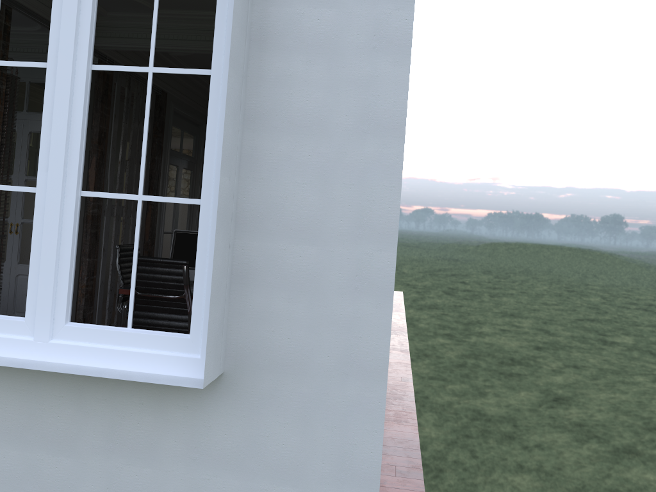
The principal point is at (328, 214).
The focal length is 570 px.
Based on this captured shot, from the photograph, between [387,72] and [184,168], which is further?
[184,168]

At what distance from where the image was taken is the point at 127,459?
248 cm

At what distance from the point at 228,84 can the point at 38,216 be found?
102 cm

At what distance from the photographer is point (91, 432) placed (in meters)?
2.50

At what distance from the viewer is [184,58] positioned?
19.7 ft

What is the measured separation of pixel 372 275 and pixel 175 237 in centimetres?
284

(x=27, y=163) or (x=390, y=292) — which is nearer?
(x=390, y=292)

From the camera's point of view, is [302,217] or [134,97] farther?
[134,97]

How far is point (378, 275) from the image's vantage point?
237cm

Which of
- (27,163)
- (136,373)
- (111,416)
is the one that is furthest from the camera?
(27,163)

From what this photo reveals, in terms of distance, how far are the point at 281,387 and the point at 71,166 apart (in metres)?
1.30

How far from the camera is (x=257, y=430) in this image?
2415mm

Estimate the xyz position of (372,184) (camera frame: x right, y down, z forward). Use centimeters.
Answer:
(19, -12, 239)

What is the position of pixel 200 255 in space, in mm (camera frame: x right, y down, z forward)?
(-525, 169, 2342)

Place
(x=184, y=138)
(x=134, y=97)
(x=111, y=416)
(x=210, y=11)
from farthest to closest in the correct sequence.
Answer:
(x=184, y=138)
(x=134, y=97)
(x=210, y=11)
(x=111, y=416)

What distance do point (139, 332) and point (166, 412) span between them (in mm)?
389

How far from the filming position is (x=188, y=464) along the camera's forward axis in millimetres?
2446

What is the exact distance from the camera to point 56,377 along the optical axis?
253cm

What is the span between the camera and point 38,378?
254 centimetres

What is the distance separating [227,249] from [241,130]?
1.70 ft

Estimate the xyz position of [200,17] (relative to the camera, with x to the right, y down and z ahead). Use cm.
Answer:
(-106, -163, 470)

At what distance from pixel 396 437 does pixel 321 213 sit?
6.62 feet

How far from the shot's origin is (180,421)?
2.46 meters
